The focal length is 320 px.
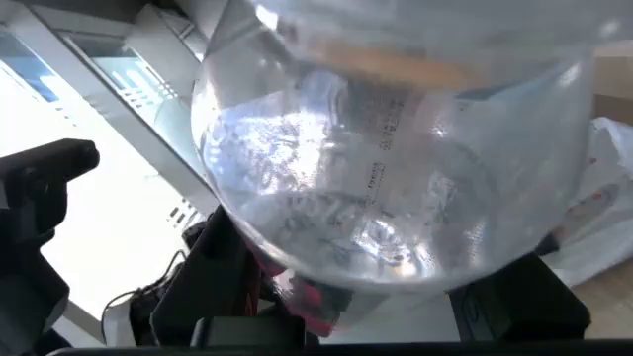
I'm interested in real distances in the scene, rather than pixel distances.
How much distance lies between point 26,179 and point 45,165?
20mm

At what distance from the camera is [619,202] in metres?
0.523

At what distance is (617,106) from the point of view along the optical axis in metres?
0.678

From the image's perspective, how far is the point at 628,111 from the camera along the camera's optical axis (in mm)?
663

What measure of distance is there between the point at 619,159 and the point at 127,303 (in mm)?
936

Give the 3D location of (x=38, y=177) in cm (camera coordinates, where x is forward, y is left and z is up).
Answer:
(24.3, 21.1, -0.1)

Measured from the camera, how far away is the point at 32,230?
0.247 meters

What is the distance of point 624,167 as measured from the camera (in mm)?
487

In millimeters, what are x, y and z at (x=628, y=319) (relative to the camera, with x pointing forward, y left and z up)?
(412, -403, -185)

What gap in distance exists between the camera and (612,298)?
440 millimetres

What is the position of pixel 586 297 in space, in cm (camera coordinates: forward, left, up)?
(46.1, -39.1, -17.5)

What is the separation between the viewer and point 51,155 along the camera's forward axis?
258 millimetres

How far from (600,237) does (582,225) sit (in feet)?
0.122

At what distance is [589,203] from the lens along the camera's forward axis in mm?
553

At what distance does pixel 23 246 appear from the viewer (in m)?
0.257
